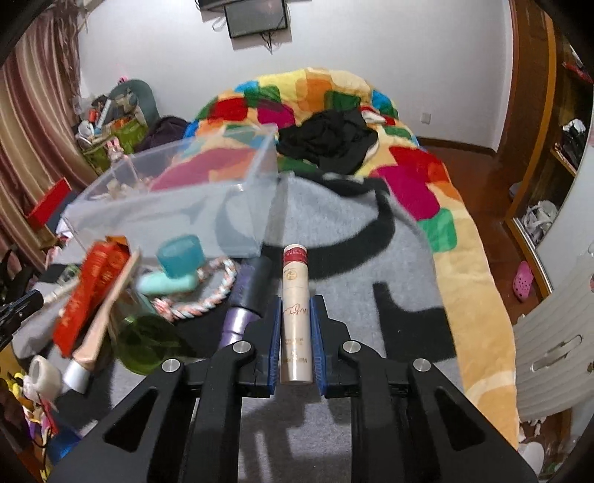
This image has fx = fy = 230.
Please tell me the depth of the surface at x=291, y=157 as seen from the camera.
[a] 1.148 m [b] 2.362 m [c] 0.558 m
[c]

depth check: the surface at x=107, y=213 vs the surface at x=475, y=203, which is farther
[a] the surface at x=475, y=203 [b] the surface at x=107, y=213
[a]

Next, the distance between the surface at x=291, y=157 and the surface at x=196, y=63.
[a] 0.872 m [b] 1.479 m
[b]

